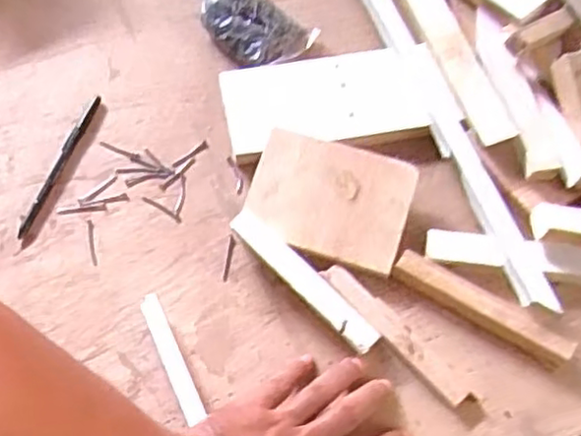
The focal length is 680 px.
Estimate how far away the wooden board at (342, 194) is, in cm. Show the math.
Endpoints: (252, 178), (406, 223)
Real size ≈ 12.9 cm
Apparent size = √((406 - 252)² + (223 - 178)²) = 160 px
Distance = focal length × real size / apparent size = 680 × 12.9 / 160 = 54.8 cm
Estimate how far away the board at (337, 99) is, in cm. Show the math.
Endpoints: (229, 138), (420, 104)
Real size ≈ 17.1 cm
Apparent size = √((420 - 229)² + (138 - 104)²) = 194 px
Distance = focal length × real size / apparent size = 680 × 17.1 / 194 = 59.9 cm
